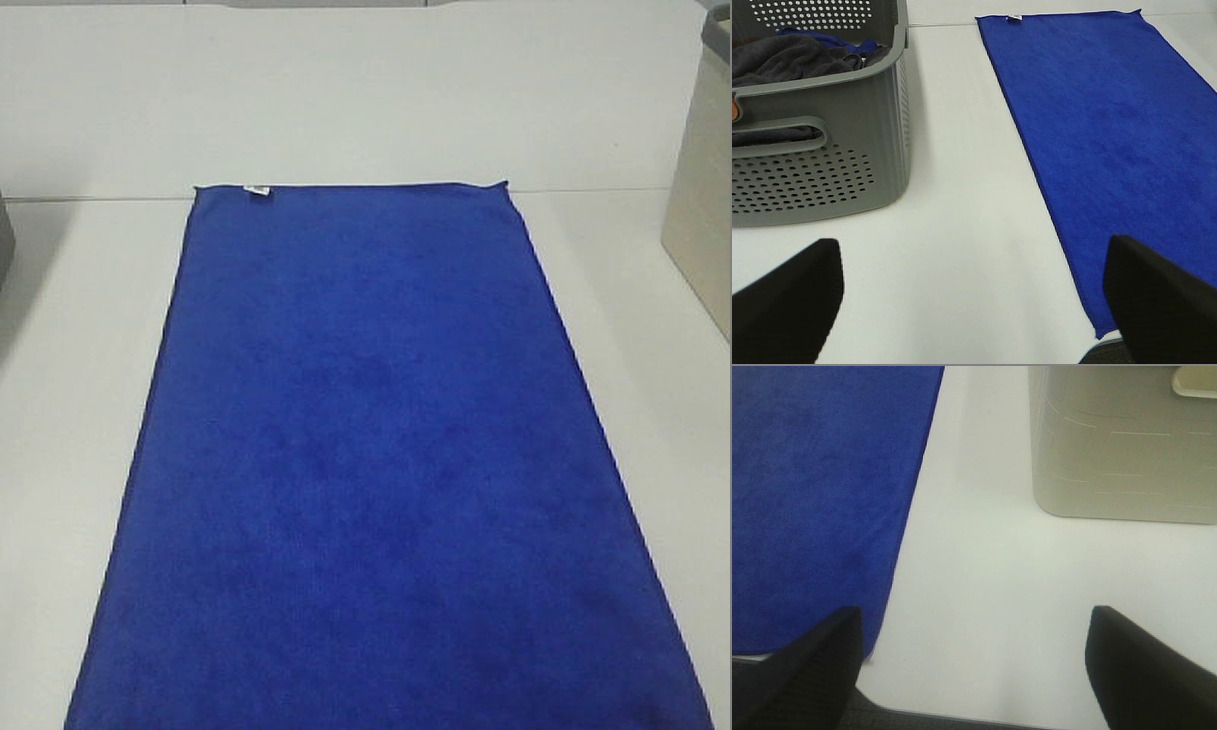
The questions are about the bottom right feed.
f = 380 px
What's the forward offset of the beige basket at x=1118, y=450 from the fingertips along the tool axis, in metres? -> 0.21
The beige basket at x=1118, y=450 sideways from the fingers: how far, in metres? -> right: 0.12
